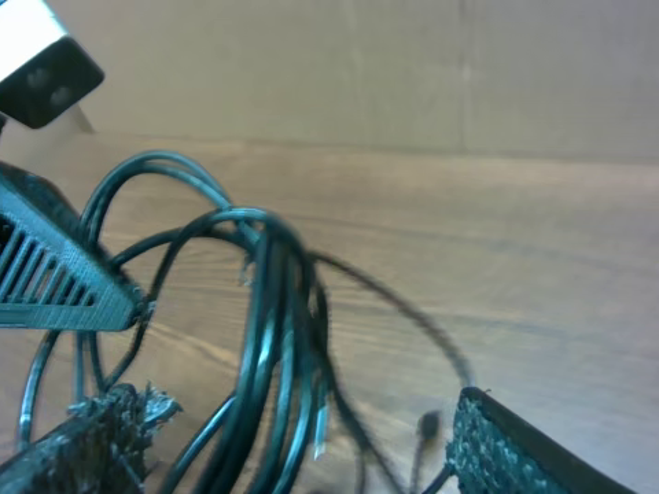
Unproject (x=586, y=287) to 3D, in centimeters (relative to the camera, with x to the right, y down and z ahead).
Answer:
(23.7, 3.7, 42.2)

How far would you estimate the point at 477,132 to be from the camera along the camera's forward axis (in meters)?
0.589

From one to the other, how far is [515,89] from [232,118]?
0.449 m

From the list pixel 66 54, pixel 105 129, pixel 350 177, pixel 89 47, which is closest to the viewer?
pixel 66 54

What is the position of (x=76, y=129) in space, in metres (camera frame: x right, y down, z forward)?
(-0.586, -0.272, 0.995)

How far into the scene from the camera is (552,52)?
0.491 m

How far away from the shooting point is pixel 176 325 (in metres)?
0.499

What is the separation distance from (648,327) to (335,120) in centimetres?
46.4

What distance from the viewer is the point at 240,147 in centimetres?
76.9

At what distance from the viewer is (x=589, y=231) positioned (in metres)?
0.471

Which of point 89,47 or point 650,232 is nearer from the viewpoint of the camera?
point 650,232

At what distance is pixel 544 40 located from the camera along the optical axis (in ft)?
1.593

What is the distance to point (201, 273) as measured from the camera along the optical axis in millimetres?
553

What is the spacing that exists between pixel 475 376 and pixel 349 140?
1.372 feet

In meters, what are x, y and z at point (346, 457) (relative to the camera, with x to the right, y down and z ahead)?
(0.013, 0.168, 0.356)

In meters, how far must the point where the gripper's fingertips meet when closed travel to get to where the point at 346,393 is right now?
0.316

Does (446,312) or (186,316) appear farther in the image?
(186,316)

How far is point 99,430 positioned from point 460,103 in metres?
0.583

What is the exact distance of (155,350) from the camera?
1.570 ft

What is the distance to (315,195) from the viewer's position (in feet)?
2.030

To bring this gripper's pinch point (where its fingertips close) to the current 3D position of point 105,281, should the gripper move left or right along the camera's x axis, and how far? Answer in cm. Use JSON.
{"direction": "left", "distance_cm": 8.4}

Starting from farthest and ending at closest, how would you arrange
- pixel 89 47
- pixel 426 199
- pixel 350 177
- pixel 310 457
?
pixel 89 47, pixel 350 177, pixel 426 199, pixel 310 457

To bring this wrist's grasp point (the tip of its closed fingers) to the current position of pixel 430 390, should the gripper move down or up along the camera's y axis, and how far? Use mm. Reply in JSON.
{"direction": "down", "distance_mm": 87}

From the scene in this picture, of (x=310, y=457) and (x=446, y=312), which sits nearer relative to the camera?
(x=310, y=457)

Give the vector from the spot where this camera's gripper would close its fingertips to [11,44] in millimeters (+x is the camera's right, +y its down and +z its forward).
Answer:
(-114, -110, 64)

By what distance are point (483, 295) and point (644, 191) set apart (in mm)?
224

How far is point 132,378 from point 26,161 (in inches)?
28.30
